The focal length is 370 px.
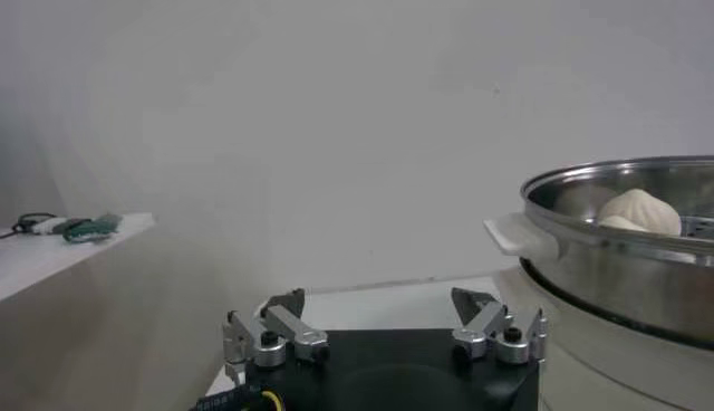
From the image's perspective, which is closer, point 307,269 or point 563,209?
point 563,209

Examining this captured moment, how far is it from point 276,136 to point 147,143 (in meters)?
0.228

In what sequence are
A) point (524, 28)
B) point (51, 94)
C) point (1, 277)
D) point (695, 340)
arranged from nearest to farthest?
point (695, 340), point (1, 277), point (524, 28), point (51, 94)

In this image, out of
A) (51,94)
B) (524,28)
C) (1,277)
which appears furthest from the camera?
(51,94)

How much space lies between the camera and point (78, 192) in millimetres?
662

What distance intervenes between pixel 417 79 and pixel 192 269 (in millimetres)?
535

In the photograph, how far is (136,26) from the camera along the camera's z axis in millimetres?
585

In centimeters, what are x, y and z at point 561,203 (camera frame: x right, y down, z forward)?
(23.4, -0.6, 42.5)

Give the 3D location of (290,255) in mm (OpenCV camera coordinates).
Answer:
(-130, 85, 680)

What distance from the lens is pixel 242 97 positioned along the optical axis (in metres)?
0.608

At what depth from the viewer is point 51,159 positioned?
0.648m

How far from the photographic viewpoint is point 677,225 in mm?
379

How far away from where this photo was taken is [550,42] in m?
0.568

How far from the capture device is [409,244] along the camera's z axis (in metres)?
0.666

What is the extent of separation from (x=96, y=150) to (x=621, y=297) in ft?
2.537

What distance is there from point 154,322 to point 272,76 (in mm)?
535

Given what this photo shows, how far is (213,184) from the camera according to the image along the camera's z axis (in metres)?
0.650

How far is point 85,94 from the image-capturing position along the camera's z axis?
24.24 inches

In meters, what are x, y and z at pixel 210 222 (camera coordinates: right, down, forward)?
(-0.275, 0.025, 0.669)

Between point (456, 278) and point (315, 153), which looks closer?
point (315, 153)

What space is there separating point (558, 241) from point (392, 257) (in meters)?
0.396

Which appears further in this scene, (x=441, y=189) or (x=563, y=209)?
(x=441, y=189)

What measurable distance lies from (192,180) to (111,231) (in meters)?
0.195
